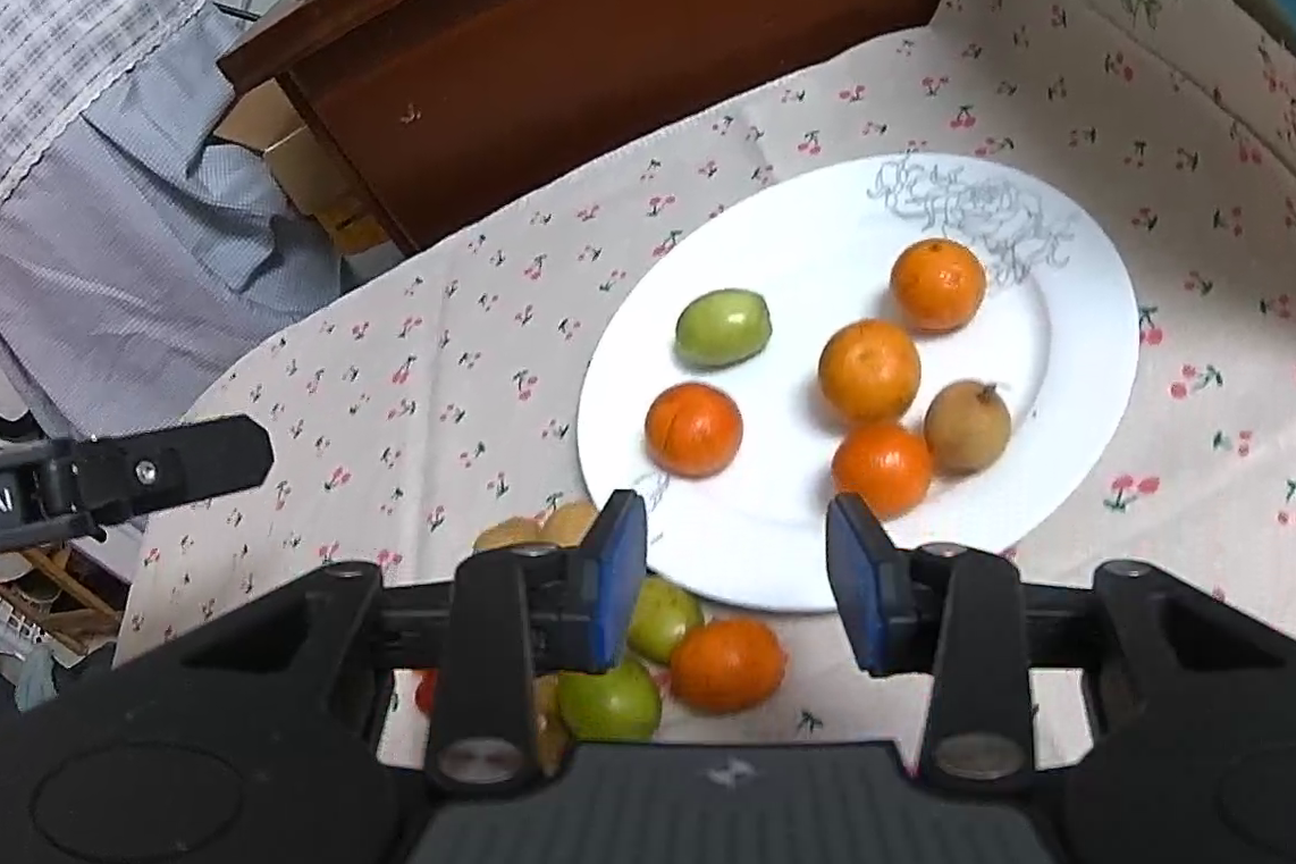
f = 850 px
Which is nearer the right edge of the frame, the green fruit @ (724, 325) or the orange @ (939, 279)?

the orange

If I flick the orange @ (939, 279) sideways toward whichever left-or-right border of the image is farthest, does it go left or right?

left

